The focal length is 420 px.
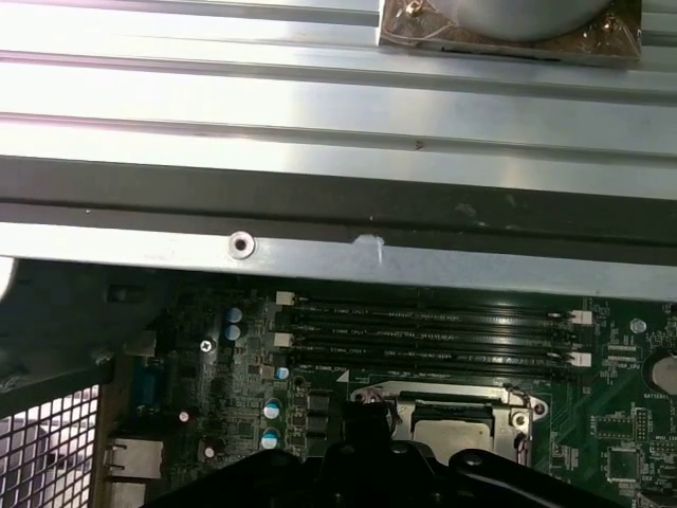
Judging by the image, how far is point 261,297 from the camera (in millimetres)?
223

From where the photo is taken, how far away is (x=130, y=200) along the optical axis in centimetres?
7.5

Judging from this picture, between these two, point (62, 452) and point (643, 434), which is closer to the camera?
point (62, 452)

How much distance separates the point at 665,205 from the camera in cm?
7.5

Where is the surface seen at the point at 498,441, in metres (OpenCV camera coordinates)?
(0.082, 0.092, 0.209)

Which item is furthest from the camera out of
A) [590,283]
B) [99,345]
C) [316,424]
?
[316,424]

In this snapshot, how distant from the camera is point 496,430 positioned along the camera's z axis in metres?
0.210

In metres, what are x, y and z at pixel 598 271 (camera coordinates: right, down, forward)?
(0.047, 0.002, 0.075)

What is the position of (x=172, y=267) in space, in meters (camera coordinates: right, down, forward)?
(-0.029, 0.002, 0.076)

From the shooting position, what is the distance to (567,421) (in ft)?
0.714

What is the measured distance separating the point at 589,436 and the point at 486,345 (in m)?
0.072

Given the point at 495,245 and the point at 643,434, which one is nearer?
the point at 495,245

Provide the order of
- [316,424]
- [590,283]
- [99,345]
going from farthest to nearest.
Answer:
[316,424] > [99,345] > [590,283]

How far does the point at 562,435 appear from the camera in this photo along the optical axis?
8.55 inches

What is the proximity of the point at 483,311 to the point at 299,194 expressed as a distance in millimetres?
173

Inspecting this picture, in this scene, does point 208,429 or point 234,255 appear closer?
point 234,255

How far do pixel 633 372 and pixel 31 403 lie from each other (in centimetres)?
27.3

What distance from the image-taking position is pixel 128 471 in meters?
0.187

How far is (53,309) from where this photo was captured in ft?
0.354

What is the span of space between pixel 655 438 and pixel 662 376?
0.034m

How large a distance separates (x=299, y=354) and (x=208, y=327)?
5.0 centimetres

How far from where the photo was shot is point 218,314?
222mm
